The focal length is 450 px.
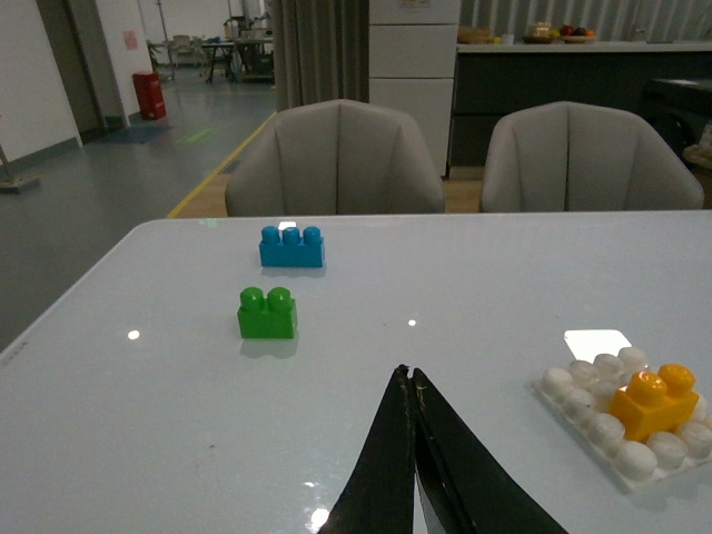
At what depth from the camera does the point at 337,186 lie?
1045 mm

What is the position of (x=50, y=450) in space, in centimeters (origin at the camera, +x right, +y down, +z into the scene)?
(-28.5, 16.5, 41.1)

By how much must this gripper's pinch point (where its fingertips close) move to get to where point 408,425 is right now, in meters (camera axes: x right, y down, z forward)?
(0.001, 0.006, -0.023)

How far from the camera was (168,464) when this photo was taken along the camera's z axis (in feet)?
1.285

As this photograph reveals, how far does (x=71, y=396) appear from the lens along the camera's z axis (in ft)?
1.545

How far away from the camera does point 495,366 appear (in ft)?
1.621

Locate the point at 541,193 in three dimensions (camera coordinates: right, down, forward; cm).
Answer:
(42.2, -18.3, 100.5)

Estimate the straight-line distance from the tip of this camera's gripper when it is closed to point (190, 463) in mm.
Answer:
360

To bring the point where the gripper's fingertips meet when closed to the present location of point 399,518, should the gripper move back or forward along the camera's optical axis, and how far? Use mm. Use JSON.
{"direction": "back", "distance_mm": 41}

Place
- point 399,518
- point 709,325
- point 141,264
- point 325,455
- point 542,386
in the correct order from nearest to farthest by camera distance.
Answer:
1. point 399,518
2. point 325,455
3. point 542,386
4. point 709,325
5. point 141,264

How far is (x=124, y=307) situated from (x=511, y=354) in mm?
518

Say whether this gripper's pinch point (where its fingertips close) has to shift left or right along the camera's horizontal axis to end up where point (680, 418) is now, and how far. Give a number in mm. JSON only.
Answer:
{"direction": "right", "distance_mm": 272}

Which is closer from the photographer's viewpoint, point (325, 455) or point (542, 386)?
point (325, 455)

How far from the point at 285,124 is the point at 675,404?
2.980 feet

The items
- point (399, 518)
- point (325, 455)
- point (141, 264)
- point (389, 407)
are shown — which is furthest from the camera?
point (141, 264)

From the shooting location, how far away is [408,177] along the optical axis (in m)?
0.963

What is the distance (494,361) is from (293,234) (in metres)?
0.346

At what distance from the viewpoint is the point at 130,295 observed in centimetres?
64.6

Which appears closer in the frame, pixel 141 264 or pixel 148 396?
pixel 148 396

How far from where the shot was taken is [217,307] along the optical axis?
0.609 metres

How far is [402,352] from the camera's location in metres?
0.519

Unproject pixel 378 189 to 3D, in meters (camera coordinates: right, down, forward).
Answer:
(0.053, -0.191, 1.014)

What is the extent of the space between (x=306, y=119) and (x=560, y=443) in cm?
86.1

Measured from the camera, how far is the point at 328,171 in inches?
40.73

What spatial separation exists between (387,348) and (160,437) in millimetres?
256

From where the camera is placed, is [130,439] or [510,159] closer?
[130,439]

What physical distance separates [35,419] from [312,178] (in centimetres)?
73.0
